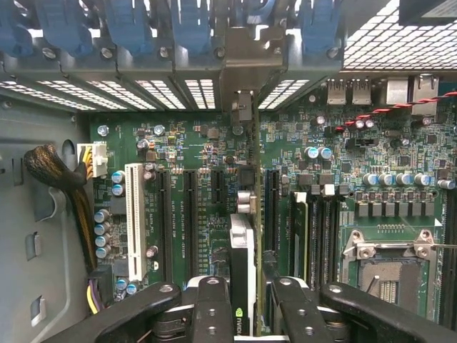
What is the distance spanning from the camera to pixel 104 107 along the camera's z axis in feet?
0.60

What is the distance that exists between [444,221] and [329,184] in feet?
0.35

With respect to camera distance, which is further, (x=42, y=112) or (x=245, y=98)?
(x=42, y=112)

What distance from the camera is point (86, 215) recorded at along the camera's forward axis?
7.94 inches

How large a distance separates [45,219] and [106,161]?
0.06m

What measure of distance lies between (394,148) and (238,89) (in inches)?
6.01

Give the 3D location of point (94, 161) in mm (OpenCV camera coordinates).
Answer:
(-90, -9, 188)

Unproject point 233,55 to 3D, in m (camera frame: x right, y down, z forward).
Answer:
(0.002, -0.042, 0.099)

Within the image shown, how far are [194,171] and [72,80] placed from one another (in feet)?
0.36

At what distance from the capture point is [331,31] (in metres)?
0.09

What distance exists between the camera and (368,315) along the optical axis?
3.24 inches

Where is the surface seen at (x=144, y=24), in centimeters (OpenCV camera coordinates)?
(-2.7, -4.8, 9.0)

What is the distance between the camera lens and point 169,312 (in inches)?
3.60

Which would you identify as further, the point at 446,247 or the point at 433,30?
the point at 446,247

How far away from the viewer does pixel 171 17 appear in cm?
8.7

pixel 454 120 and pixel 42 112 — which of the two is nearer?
pixel 42 112

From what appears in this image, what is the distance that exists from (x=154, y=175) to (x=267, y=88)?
11.4 centimetres

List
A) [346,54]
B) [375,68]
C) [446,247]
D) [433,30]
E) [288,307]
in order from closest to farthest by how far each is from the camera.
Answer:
[288,307], [433,30], [346,54], [375,68], [446,247]

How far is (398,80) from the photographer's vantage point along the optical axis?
18.3cm

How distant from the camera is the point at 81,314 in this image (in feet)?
0.68

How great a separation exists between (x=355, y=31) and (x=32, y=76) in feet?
0.43

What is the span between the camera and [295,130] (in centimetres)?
21.2

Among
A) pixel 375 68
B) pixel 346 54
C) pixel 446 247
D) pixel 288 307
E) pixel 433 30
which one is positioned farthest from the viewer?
pixel 446 247
